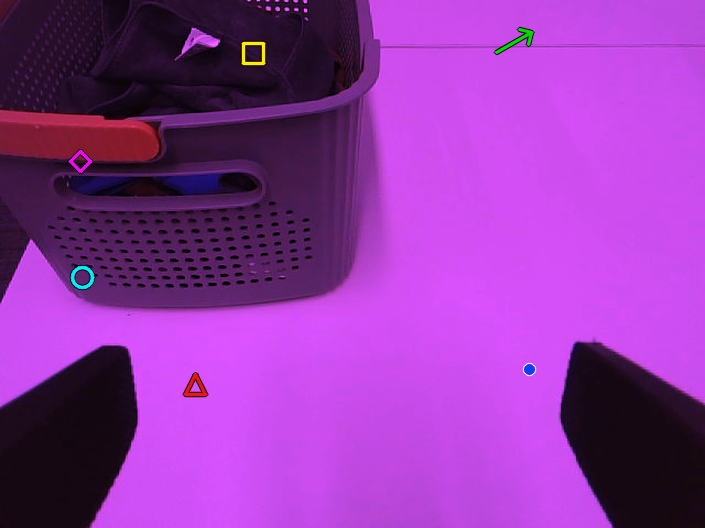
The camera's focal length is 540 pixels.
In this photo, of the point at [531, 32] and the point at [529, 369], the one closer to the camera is the point at [529, 369].
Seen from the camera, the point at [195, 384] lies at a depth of 39.2 centimetres.
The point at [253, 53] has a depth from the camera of 45.6 centimetres.
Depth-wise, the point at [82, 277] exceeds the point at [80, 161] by 10.4 centimetres.
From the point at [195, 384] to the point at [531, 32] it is 61.4 centimetres.
